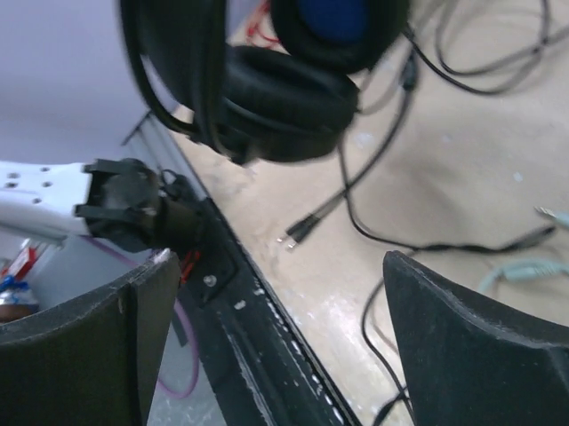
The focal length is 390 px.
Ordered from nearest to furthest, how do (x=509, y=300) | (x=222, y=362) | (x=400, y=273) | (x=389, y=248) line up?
(x=400, y=273) < (x=509, y=300) < (x=389, y=248) < (x=222, y=362)

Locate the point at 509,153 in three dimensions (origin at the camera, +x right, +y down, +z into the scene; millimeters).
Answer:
(184, -49, 314)

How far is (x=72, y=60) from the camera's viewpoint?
1.897 ft

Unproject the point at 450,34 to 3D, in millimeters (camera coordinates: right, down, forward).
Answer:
(164, -178, 383)

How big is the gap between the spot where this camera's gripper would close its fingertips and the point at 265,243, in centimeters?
28.9

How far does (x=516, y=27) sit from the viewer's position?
0.344m

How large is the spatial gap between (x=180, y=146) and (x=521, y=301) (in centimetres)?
49.2

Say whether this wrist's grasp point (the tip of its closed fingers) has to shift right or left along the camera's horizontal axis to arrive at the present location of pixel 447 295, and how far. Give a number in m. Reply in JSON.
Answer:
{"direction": "right", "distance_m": 0.043}

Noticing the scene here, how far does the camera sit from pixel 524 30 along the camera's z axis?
340mm

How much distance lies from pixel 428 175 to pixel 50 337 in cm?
33.4

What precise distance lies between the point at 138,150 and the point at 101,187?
0.958ft

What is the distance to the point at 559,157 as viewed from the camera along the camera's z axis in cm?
29.2

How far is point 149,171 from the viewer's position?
41.8 centimetres

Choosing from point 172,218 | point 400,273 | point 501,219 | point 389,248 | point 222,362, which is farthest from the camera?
point 172,218

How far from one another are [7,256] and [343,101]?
962 millimetres

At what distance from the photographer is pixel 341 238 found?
15.01 inches

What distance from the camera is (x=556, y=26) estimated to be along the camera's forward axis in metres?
0.324

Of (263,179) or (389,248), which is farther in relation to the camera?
(263,179)

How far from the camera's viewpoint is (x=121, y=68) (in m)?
0.619

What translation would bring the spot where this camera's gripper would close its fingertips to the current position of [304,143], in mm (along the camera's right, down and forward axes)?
(14, -62, 97)

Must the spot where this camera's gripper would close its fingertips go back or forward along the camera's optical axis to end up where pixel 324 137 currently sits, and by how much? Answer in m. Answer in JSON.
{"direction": "forward", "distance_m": 0.099}

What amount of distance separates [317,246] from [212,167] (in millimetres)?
218

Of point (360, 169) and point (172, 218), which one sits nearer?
point (360, 169)

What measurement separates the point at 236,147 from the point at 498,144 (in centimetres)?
22.7

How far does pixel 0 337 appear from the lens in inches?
2.68

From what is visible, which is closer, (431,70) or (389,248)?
(389,248)

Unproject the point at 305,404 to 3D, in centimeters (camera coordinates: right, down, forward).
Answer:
(1.9, 17.3, 34.4)
